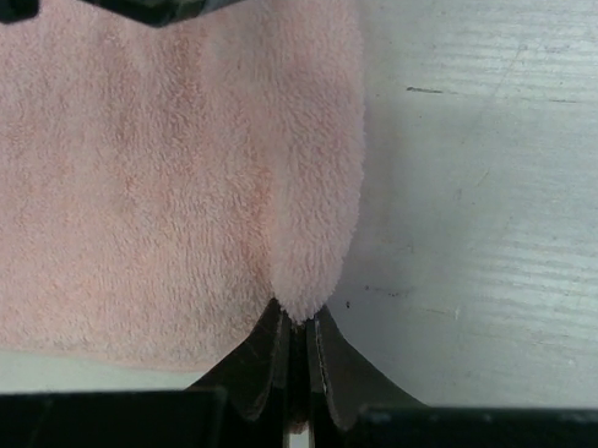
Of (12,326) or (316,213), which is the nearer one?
(316,213)

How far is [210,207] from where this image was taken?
14.8 centimetres

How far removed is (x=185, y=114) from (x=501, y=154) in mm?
90

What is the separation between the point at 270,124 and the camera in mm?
138

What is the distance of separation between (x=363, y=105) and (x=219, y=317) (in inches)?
3.11

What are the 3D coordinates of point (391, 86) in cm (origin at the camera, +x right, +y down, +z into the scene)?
(2.5, -3.7, 13.3)

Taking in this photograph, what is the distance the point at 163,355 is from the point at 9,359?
0.076 m

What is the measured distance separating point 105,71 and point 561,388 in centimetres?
16.5

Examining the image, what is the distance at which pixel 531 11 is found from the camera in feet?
0.397

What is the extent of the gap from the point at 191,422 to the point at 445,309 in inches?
4.73

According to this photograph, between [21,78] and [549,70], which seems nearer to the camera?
[549,70]

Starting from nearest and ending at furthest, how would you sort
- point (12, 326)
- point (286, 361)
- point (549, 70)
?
point (286, 361), point (549, 70), point (12, 326)

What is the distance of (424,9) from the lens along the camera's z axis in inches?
5.02

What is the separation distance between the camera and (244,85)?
0.453ft

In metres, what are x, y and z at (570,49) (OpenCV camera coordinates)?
(0.067, -0.043, 0.120)

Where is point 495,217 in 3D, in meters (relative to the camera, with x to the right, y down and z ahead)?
(0.054, -0.002, 0.132)

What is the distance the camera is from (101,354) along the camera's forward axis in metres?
0.175

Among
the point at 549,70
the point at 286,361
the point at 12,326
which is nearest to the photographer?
the point at 286,361

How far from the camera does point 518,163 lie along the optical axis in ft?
0.420

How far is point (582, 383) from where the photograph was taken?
0.439 ft

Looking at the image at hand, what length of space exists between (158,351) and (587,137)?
147mm

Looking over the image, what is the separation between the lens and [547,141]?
12.5 centimetres
